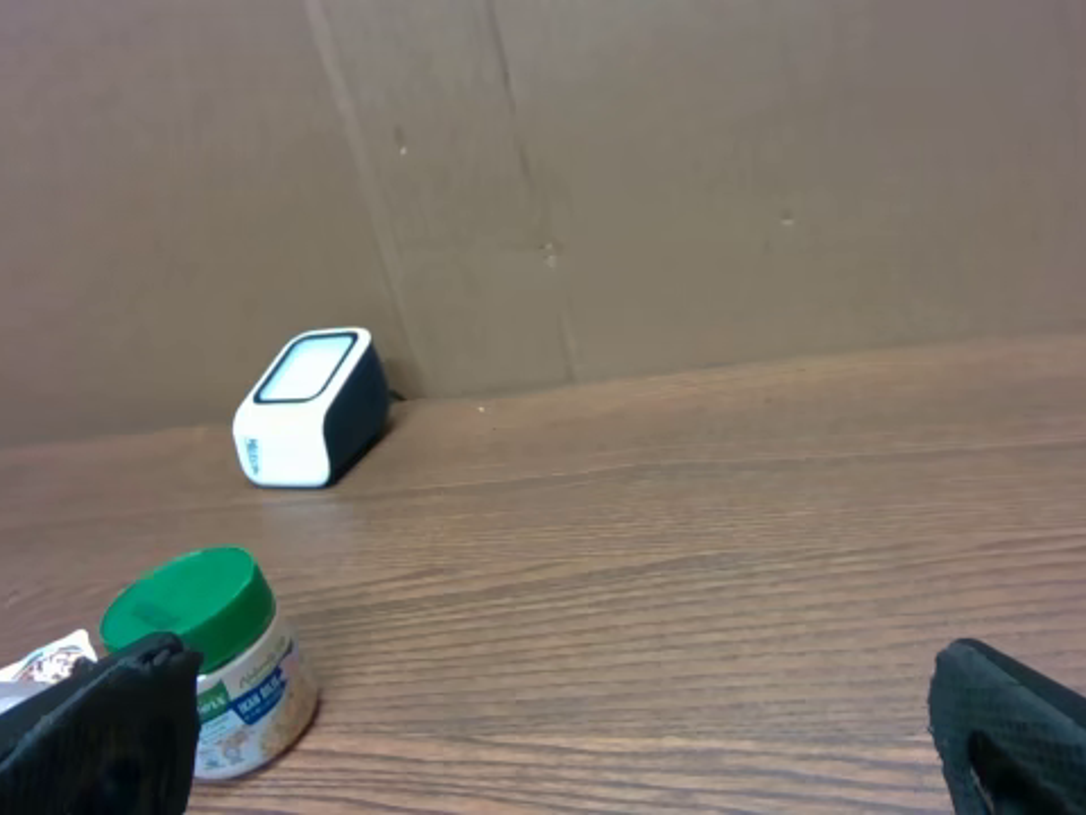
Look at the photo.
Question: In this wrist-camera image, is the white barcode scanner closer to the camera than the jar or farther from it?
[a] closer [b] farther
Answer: b

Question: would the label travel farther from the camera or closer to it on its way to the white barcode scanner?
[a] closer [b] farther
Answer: b

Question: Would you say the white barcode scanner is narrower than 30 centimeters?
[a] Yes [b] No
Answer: a

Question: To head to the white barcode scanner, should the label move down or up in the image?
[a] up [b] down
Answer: a

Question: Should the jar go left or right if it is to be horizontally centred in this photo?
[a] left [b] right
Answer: b

